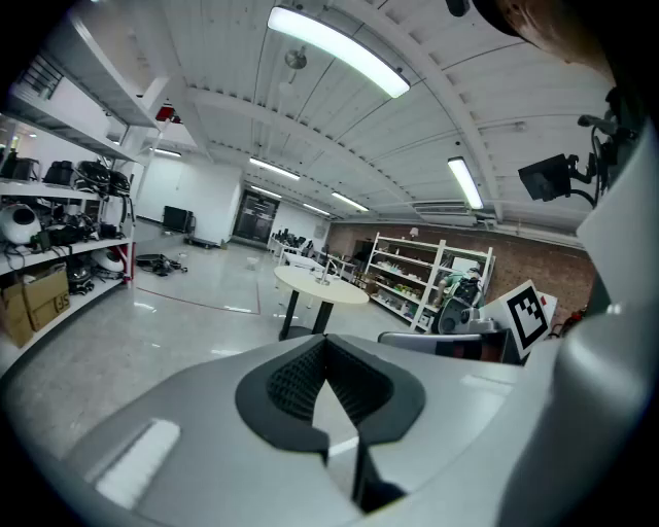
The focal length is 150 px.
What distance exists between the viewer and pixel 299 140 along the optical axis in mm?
2564

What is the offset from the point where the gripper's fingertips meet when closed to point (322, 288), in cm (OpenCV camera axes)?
(-2.3, 19.1, 124.4)

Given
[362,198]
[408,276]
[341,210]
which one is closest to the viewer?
[408,276]

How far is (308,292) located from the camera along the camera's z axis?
1127 millimetres

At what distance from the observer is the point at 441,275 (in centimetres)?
308.4

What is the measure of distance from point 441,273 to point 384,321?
174.2 centimetres

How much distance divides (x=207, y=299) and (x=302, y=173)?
13.340 feet

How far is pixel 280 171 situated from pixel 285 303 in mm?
2915

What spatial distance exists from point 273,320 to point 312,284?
0.954 m

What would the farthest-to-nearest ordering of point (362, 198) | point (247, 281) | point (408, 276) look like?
point (362, 198)
point (408, 276)
point (247, 281)

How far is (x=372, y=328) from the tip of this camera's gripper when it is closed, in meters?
2.901

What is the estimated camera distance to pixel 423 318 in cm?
286.7

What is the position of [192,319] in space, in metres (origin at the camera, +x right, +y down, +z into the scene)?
(-1.400, 0.620, 1.284)

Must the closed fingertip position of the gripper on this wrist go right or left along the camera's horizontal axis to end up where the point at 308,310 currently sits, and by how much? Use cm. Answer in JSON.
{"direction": "left", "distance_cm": 28.3}

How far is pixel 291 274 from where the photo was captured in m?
1.519

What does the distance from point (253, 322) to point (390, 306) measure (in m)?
3.312

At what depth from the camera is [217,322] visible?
1.441 m

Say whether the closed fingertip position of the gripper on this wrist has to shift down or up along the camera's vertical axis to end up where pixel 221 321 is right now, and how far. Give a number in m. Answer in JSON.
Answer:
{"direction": "down", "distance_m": 0.627}

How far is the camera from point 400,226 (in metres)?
4.764

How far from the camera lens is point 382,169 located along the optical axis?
2727 mm

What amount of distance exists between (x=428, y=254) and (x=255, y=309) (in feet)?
13.587

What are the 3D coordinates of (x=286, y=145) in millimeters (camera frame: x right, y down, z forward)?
(-812, -2507, 2840)

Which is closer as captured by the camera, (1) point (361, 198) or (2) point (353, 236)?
(1) point (361, 198)

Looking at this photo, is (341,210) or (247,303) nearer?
(247,303)

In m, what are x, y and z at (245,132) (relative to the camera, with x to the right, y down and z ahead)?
(-1.659, -2.725, 2.482)

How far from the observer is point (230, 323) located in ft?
4.972

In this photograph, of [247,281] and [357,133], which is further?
[247,281]
